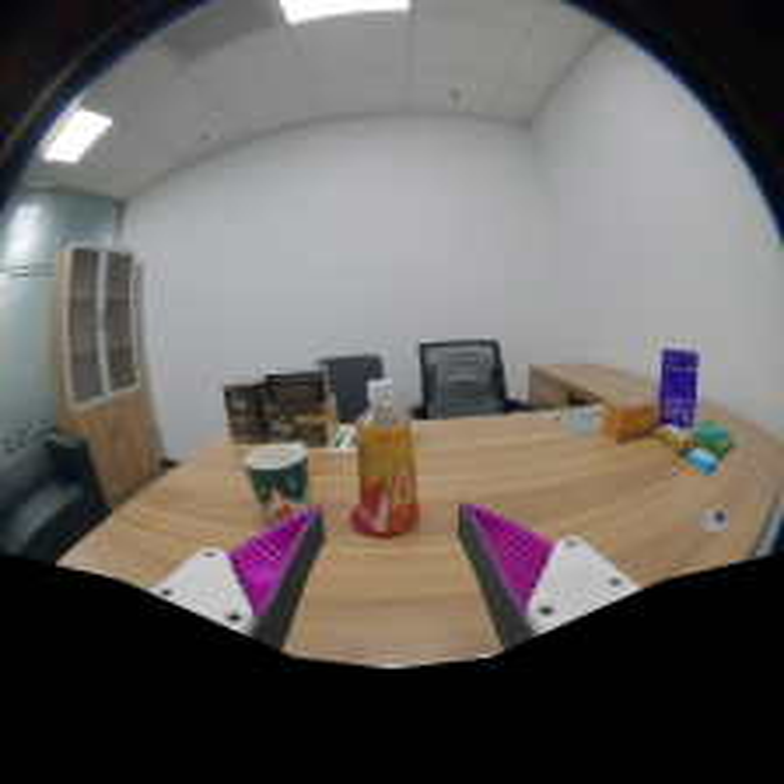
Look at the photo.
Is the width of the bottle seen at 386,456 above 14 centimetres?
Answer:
No.
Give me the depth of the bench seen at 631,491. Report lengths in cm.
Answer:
34.5
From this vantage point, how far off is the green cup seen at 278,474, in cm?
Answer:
34.9
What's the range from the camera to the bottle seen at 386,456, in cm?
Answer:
33.4
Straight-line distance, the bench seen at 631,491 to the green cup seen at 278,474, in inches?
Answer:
20.3
